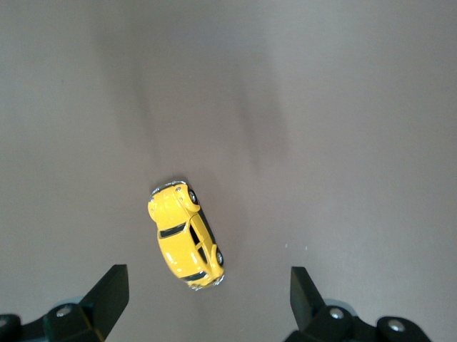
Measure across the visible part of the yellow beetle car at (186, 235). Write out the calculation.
True size: about 5.1 cm
Edges: (160, 248), (208, 226)
Size in the image = sqrt((208 - 160)^2 + (248 - 226)^2) = 53 px
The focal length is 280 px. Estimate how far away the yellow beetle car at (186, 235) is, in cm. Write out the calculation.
Distance from the camera = focal length * true size / size in the image = 280 * 5.1 / 53 = 26.9 cm
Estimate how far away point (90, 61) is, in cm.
27.8
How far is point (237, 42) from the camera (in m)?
0.249
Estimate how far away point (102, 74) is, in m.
0.278
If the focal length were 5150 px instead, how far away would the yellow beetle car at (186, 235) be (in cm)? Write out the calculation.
Distance from the camera = focal length * true size / size in the image = 5150 * 5.1 / 53 = 495.6 cm
